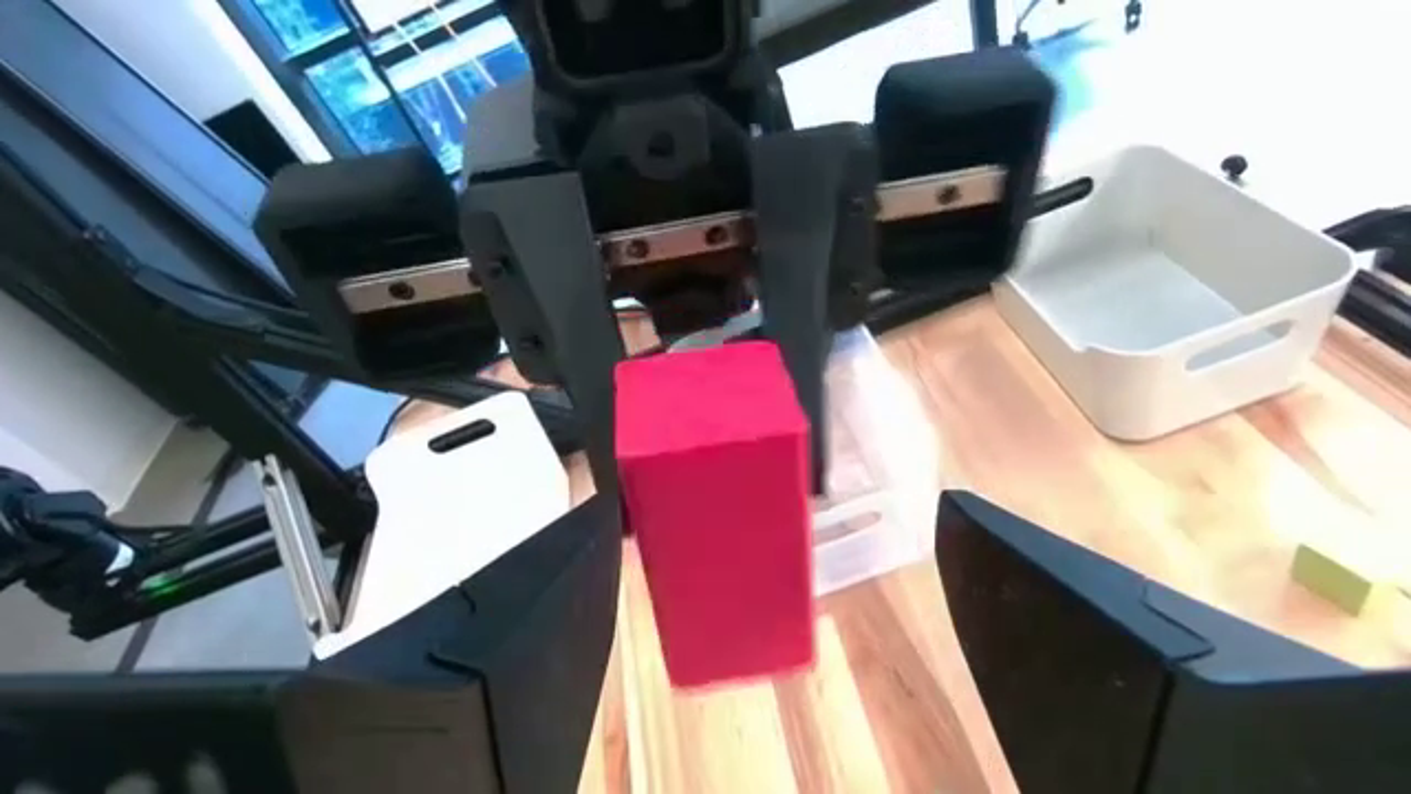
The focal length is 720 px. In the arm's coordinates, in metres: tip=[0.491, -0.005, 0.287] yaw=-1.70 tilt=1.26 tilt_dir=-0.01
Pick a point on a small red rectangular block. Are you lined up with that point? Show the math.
Small red rectangular block: pixel (713, 422)
Spot straight below the gripper: (805, 561)
Offset right in the image ≈ -0.006 m
Offset up in the image ≈ 0.010 m
Image right, in the arm's axes = (cos(yaw), sin(yaw)) = (cos(-1.70), sin(-1.70)) = (-0.129, -0.992)
Image up, in the arm's axes = (-sin(yaw), cos(yaw)) = (0.992, -0.129)
Move = offset right · image right + offset up · image up = -0.006 · (-0.129, -0.992) + 0.010 · (0.992, -0.129) = (0.011, 0.005) m
New position = tip + move = (0.491, -0.005) + (0.011, 0.005) = (0.502, 0.000) m
Distance to move = √(0.011² + 0.005²) = 0.012 m
Lined up (within 0.02 m)? 0.012 < 0.02, so yes
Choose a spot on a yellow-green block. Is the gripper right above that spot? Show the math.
Yellow-green block: pixel (1326, 574)
Spot straight below the gripper: (805, 561)
Offset right in the image ≈ 0.194 m
Offset up in the image ≈ 0.132 m
Image right, in the arm's axes = (cos(yaw), sin(yaw)) = (cos(-1.70), sin(-1.70)) = (-0.129, -0.992)
Image up, in the arm's axes = (-sin(yaw), cos(yaw)) = (0.992, -0.129)
Move = offset right · image right + offset up · image up = 0.194 · (-0.129, -0.992) + 0.132 · (0.992, -0.129) = (0.106, -0.209) m
New position = tip + move = (0.491, -0.005) + (0.106, -0.209) = (0.597, -0.214) m
Distance to move = √(0.106² + (-0.209)²) = 0.234 m
Lined up (within 0.02 m)? 0.234 ≥ 0.02, so no
